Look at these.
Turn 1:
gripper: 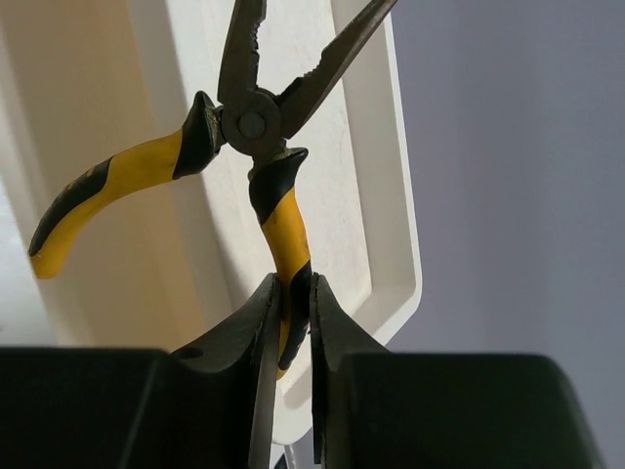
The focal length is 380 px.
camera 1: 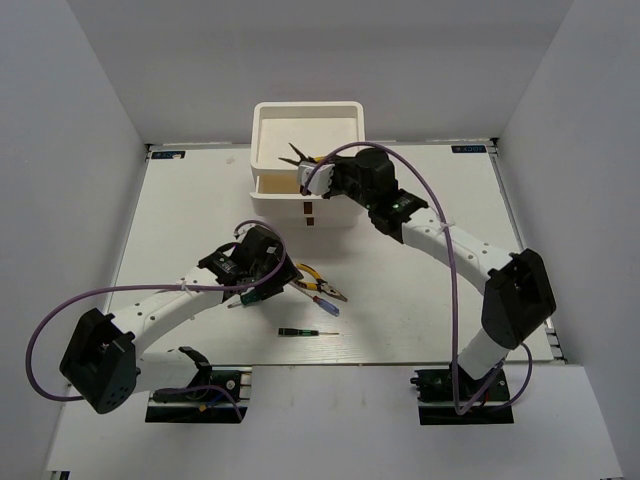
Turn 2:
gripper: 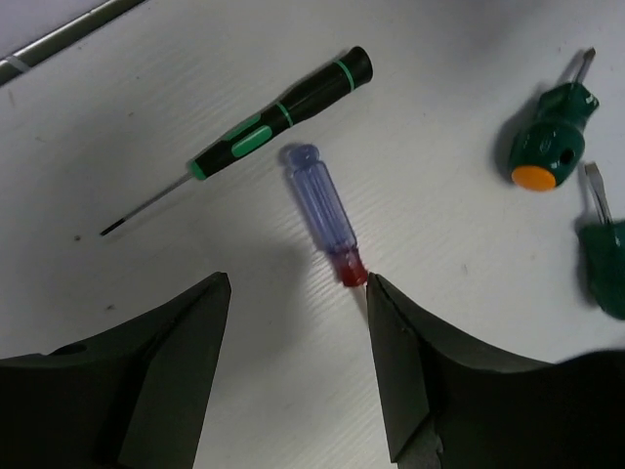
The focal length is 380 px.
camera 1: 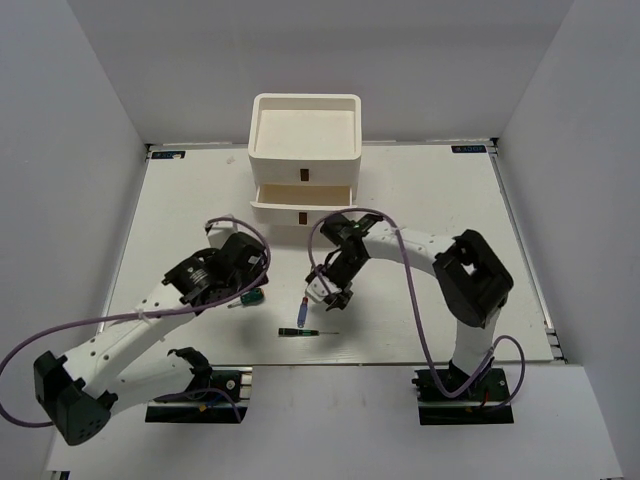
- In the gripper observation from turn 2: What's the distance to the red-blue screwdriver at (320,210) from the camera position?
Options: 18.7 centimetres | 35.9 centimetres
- 18.7 centimetres
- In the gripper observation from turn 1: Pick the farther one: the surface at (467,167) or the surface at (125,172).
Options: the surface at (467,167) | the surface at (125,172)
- the surface at (467,167)
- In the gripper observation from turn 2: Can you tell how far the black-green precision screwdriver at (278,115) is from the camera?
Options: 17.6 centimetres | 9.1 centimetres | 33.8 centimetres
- 17.6 centimetres
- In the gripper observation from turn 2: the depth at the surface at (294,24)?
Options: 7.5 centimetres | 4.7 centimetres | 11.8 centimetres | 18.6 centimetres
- 18.6 centimetres
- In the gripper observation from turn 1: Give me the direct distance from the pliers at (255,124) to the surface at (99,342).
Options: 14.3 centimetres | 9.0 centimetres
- 14.3 centimetres
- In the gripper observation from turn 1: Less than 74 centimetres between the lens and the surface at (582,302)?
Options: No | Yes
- Yes
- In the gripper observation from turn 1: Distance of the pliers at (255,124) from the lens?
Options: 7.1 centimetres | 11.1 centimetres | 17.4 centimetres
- 11.1 centimetres
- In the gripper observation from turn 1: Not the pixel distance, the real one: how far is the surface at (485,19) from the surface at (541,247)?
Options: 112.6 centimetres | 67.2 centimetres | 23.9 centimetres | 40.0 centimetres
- 23.9 centimetres
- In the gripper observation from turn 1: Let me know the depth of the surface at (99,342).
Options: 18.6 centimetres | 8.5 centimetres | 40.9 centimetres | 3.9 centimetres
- 18.6 centimetres
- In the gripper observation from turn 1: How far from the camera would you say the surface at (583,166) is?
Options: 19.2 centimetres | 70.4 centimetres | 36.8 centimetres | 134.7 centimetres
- 36.8 centimetres
